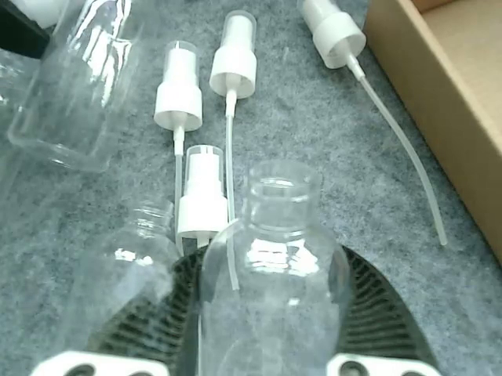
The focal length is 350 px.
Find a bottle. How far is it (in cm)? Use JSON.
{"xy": [255, 301], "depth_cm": 10.1}
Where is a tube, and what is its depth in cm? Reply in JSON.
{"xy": [433, 203], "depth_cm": 16.9}
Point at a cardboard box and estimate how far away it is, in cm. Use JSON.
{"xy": [438, 54], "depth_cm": 14.7}
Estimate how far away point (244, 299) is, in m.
0.10
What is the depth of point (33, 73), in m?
0.20
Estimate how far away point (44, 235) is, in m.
0.17
